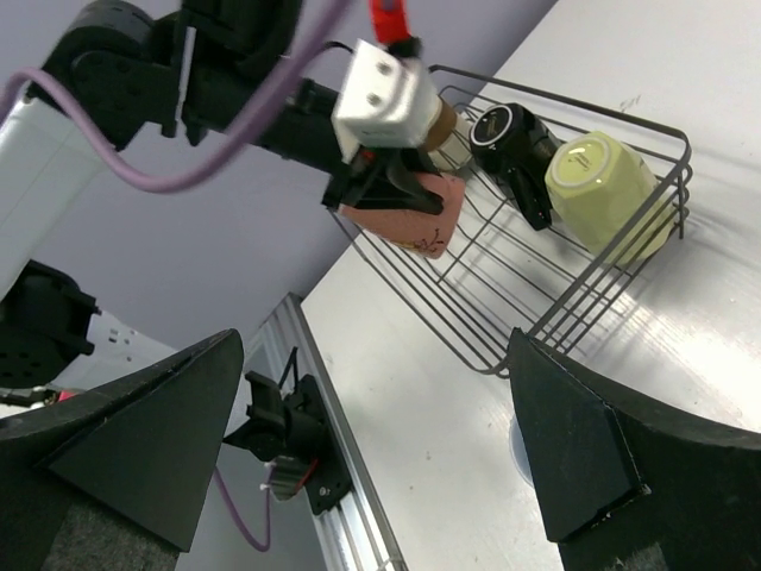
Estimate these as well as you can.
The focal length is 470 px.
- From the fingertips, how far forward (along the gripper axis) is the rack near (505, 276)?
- 28.0 cm more.
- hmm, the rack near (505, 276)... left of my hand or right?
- Easy: right.
